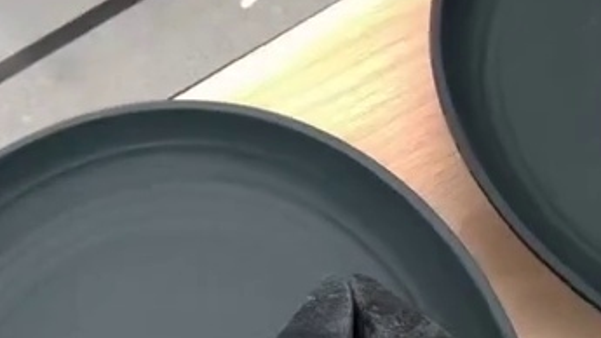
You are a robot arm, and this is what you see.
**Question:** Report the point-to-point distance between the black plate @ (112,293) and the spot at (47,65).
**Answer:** Just about 1469 millimeters.

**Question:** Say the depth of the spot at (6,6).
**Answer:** Its depth is about 1605 millimeters.

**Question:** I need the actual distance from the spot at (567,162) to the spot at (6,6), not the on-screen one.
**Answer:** About 1767 millimeters, straight-line.

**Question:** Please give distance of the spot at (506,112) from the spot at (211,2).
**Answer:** Around 1374 millimeters.

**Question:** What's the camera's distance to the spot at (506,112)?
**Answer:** Somewhere near 161 millimeters.

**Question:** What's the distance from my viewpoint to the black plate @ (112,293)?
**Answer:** The depth is 158 millimeters.

